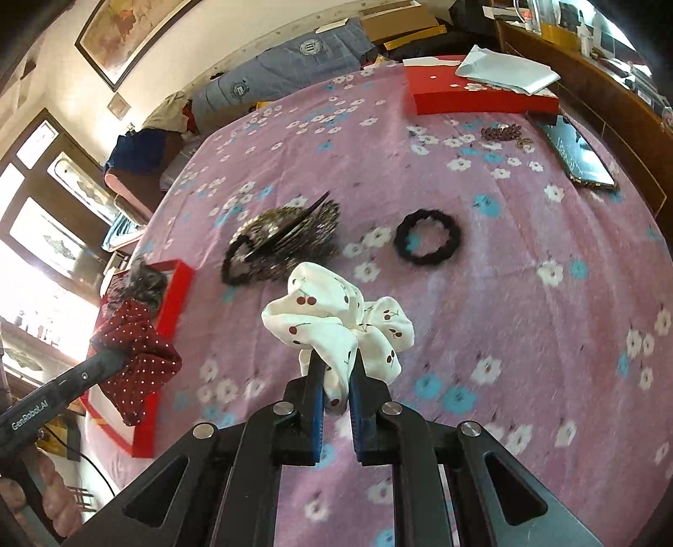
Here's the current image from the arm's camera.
**Question:** How far does the point at x=508, y=139 lie from the point of view of this shot? Reply in plain English.
**Answer:** The picture puts the point at x=508, y=139 at a depth of 21.9 centimetres.

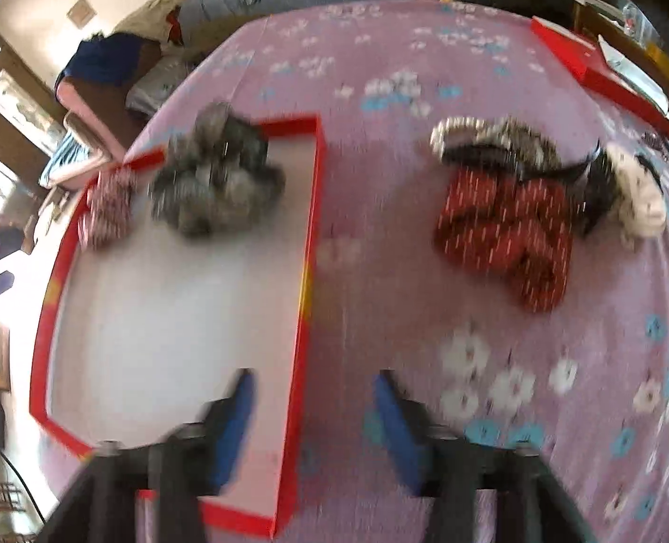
**Question:** How far does the point at x=234, y=432 lie from the point of view of this shot? Reply in plain English.
**Answer:** The picture puts the point at x=234, y=432 at a depth of 7.8 centimetres.

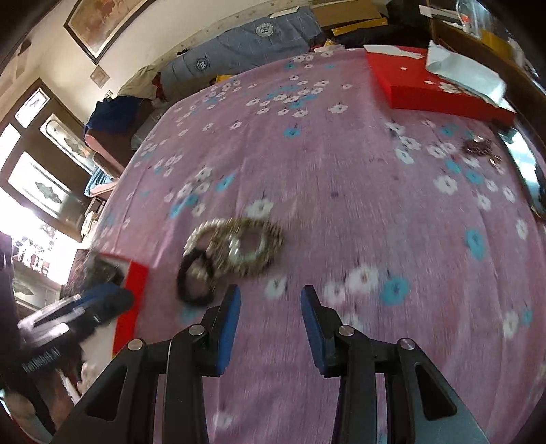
**Question:** How far does the point at x=275, y=246 lie from the point of view of this shot? Reply in plain English.
**Answer:** The picture puts the point at x=275, y=246 at a depth of 17.8 centimetres.

